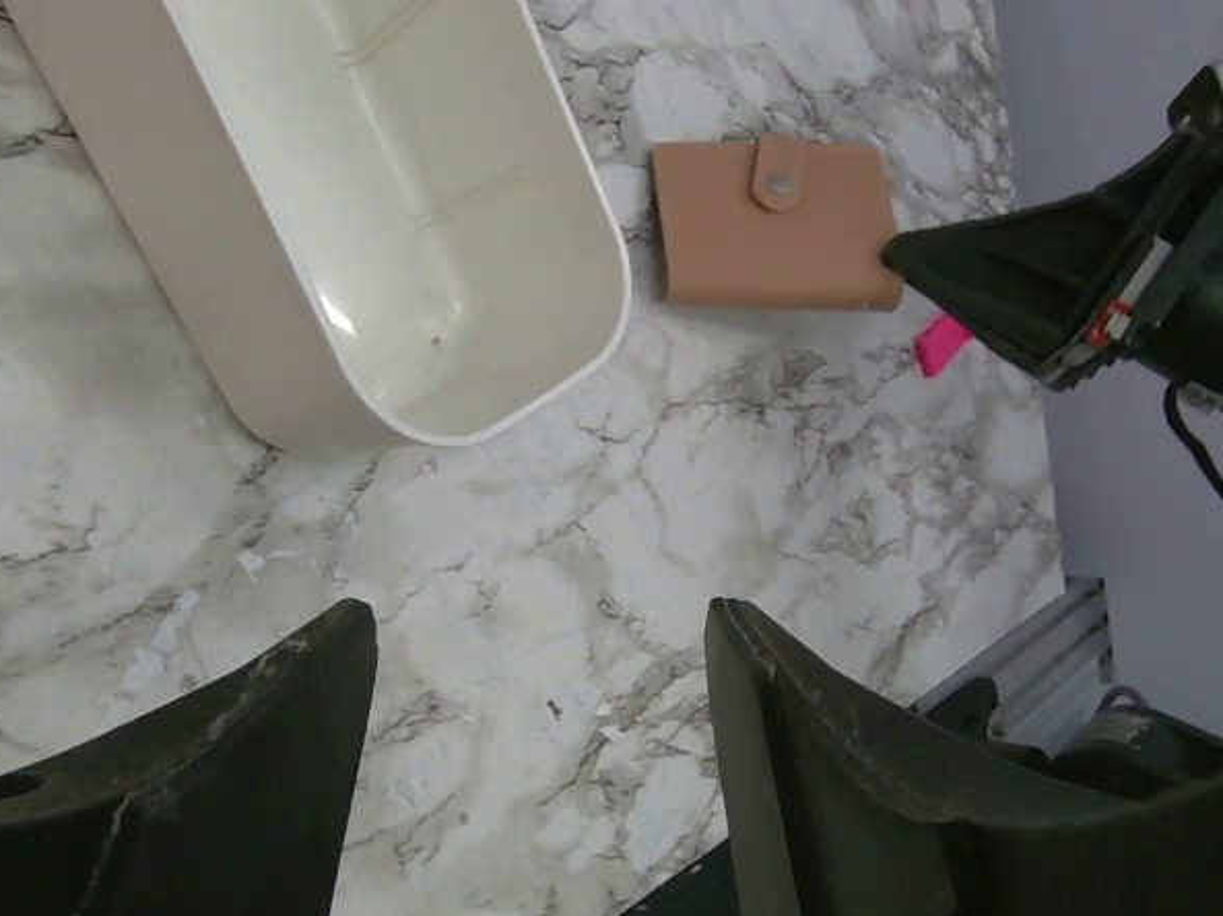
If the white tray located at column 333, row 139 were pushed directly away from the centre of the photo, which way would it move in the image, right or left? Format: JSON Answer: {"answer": "left"}
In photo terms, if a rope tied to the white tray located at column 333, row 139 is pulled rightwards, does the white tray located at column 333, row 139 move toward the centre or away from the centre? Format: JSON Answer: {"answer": "toward the centre"}
